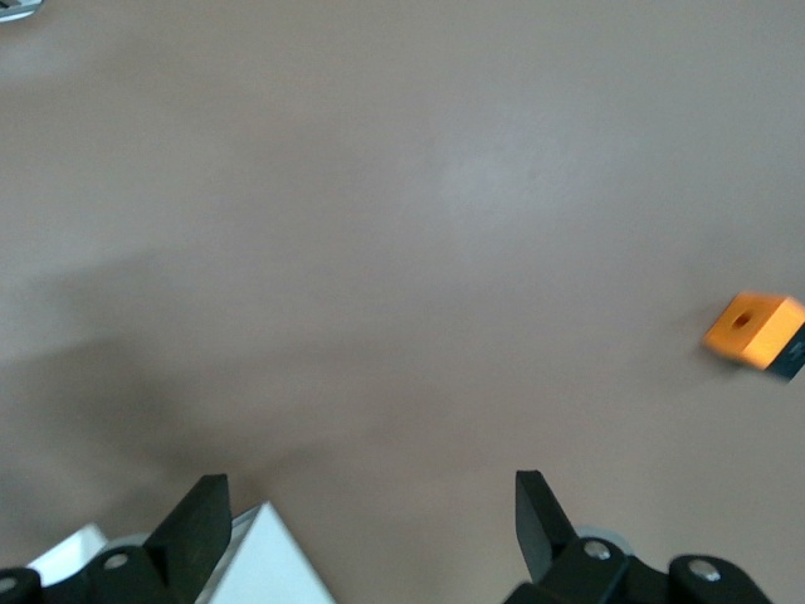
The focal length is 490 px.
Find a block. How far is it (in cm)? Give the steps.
Location: (752, 330)
Opposite edges: (748, 365), (772, 294)
Apparent size = √((772 - 748)² + (365 - 294)²) = 75 px
Real size ≈ 8.4 cm
Distance = focal length · real size / apparent size = 490 · 8.4 / 75 = 54.9 cm
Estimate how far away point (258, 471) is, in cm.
61.6
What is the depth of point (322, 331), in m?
0.597
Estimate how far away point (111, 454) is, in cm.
61.3
